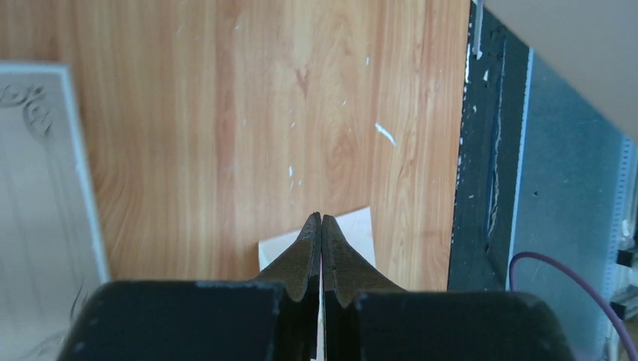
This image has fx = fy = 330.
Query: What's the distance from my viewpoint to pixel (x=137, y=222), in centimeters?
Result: 22.0
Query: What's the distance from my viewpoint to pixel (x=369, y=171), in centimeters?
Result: 31.5
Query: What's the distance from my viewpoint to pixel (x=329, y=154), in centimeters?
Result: 29.0
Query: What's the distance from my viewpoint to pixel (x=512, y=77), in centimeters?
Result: 40.9
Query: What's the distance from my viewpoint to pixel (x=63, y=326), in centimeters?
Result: 20.4
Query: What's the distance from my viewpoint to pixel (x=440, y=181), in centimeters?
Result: 36.7
